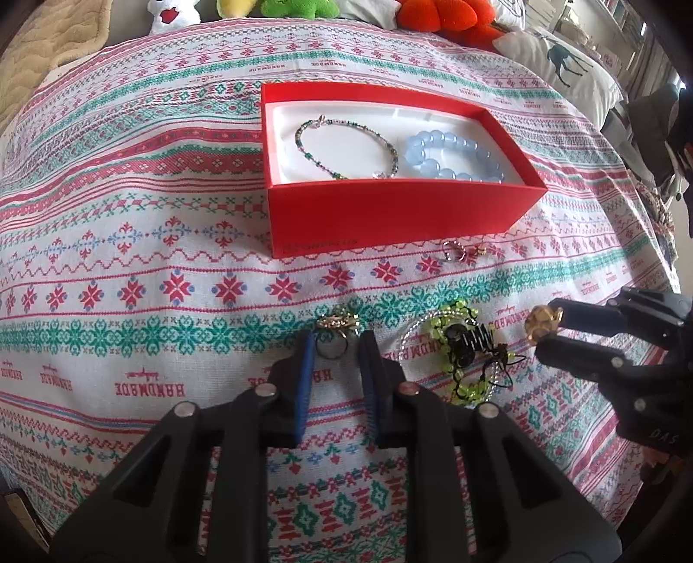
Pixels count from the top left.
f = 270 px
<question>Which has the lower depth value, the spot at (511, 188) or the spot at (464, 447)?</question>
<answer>spot at (464, 447)</answer>
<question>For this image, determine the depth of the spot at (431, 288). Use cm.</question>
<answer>14.3</answer>
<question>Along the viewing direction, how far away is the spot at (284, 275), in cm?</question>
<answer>14.0</answer>
